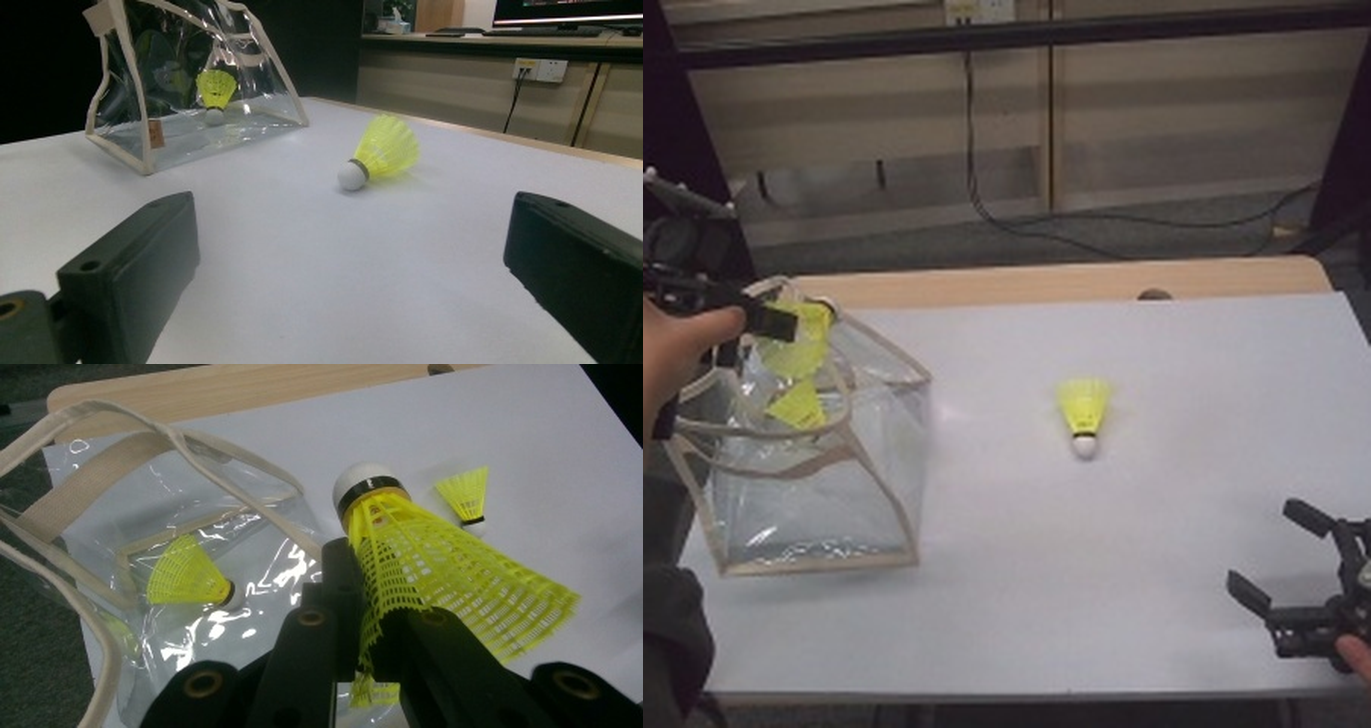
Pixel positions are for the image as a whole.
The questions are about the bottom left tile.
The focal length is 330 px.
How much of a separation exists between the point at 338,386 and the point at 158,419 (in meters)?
0.249

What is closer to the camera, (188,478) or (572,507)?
(188,478)

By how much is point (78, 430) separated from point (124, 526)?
14.1 centimetres

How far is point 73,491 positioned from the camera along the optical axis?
25.0cm

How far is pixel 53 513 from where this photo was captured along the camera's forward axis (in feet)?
0.782

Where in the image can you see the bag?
[91,507]

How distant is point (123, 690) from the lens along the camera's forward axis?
11.76 inches

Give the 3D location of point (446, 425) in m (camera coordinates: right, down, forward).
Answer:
(0.178, -0.172, 0.467)

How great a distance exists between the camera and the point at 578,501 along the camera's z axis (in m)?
0.465

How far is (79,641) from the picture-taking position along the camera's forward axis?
89.0cm

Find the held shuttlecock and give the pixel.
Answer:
(424, 569)

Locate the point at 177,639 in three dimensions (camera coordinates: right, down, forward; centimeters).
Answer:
(-14.1, 9.0, 31.7)

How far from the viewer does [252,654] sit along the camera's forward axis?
0.323m

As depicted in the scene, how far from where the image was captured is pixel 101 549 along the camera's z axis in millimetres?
327

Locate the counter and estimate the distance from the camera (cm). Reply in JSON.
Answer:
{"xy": [531, 438], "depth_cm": 48.8}

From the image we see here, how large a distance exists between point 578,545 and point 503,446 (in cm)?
16.8

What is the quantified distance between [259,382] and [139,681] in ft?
1.284

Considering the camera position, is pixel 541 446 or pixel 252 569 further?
pixel 541 446

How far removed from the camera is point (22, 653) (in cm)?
86.2

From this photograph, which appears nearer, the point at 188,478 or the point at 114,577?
the point at 114,577
